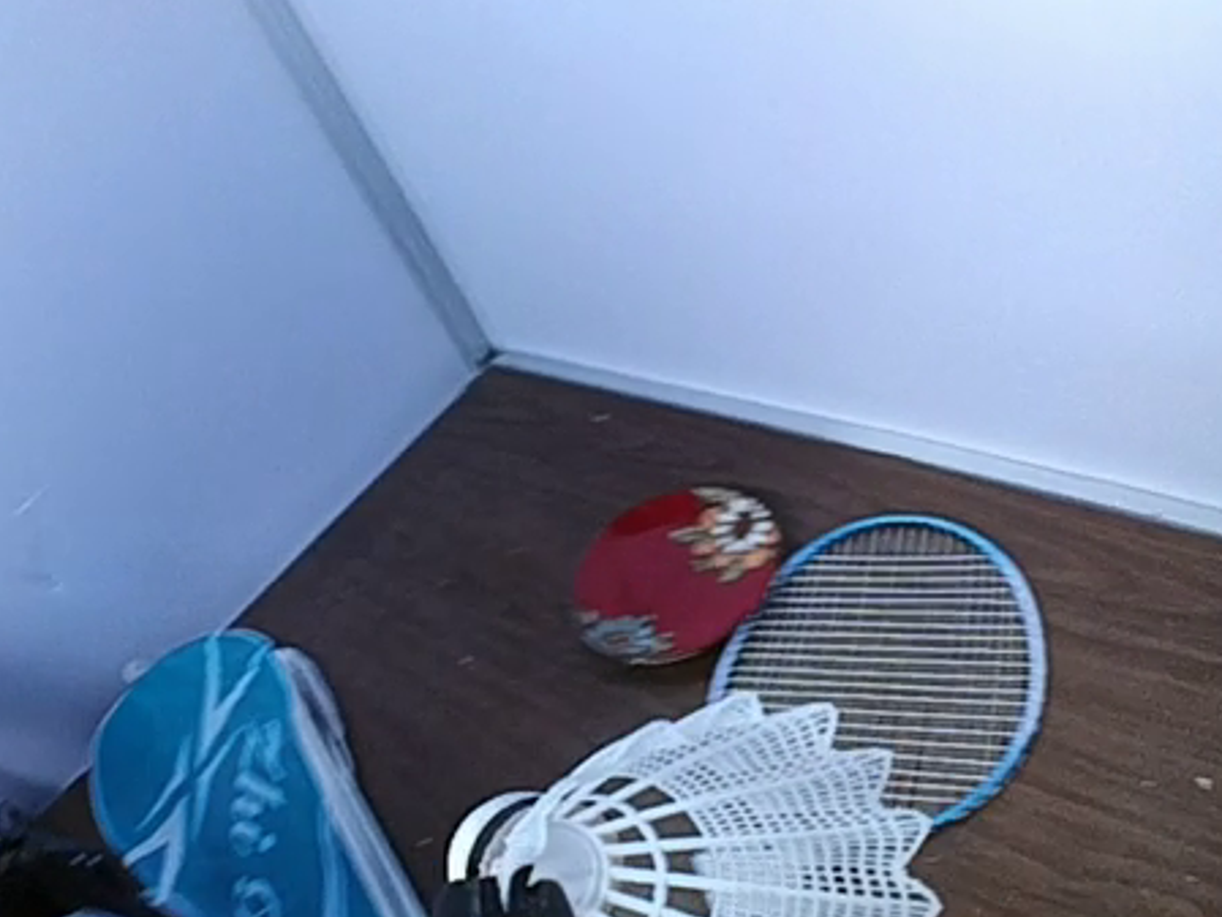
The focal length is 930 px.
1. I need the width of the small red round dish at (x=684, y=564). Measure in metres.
About 0.153 m, judging by the image.
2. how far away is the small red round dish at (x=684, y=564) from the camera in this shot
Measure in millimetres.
The camera is 653 mm from the small red round dish at (x=684, y=564).
